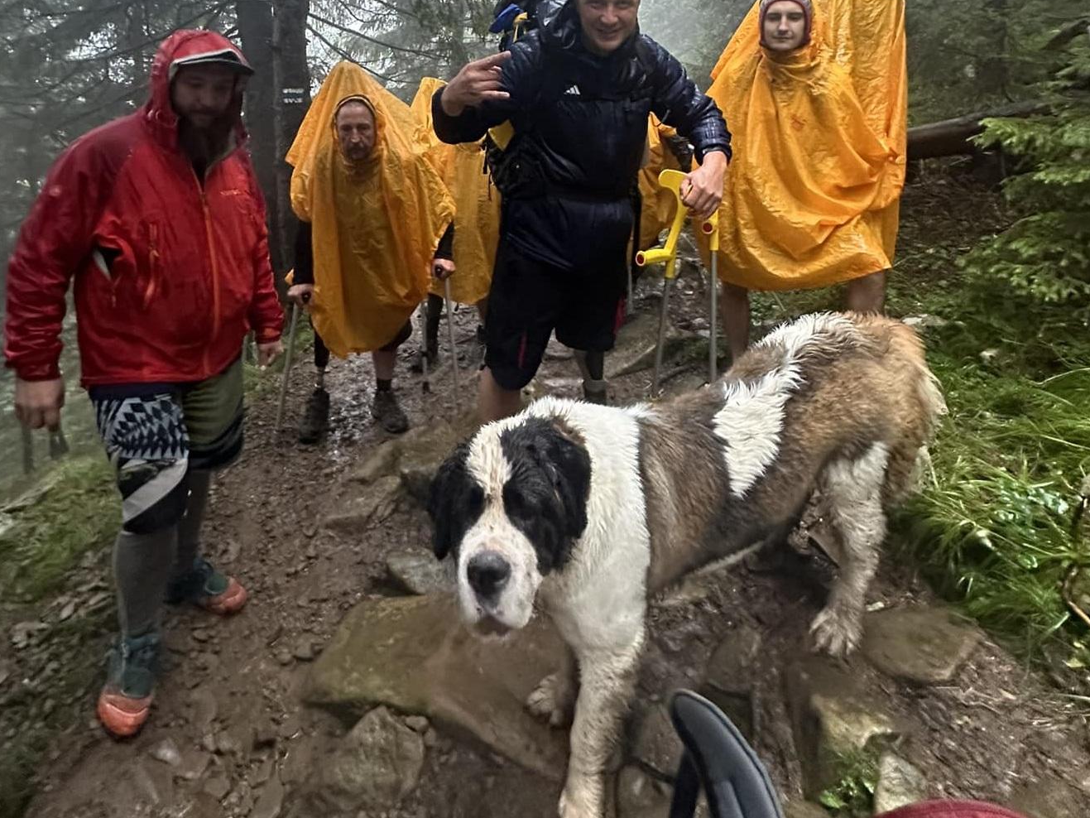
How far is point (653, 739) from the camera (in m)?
2.424
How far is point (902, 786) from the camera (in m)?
2.121
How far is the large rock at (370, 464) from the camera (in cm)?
451.2
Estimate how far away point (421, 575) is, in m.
3.523
